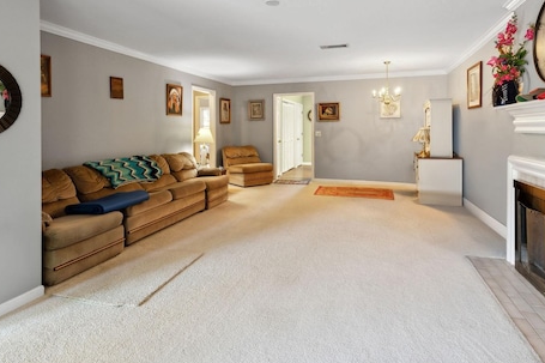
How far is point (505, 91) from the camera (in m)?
2.930
